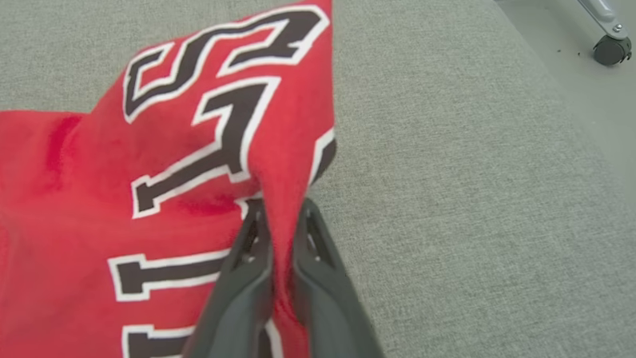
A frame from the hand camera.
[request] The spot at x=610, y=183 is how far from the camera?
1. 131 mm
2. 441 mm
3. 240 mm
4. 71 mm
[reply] 3. 240 mm
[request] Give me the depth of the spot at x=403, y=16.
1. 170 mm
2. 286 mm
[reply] 2. 286 mm
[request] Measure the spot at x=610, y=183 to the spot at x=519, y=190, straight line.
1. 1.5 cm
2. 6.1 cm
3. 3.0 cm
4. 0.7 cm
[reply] 2. 6.1 cm
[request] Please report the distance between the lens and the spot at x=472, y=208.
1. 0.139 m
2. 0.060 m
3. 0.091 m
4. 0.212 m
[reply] 4. 0.212 m
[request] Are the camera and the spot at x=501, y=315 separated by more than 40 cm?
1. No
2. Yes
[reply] 1. No
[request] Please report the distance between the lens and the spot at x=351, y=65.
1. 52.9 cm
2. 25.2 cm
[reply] 2. 25.2 cm
